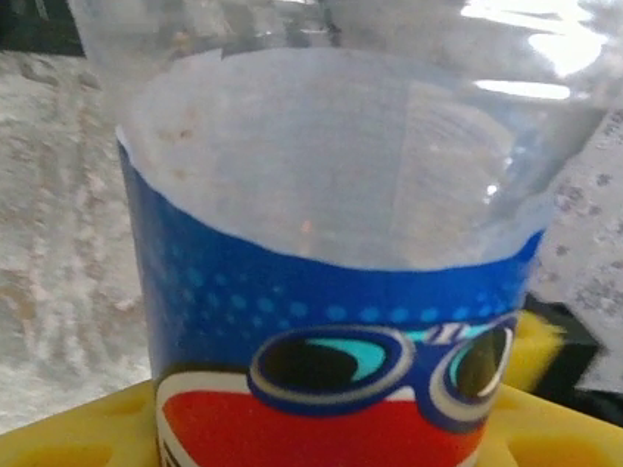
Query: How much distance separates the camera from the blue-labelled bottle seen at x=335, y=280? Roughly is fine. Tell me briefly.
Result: Around 0.05 m.
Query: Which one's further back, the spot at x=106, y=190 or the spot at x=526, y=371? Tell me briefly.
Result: Farther: the spot at x=106, y=190
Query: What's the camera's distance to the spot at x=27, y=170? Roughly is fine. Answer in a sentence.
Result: The depth is 0.34 m.
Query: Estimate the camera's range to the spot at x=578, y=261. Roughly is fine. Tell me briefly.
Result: 0.61 m from the camera.
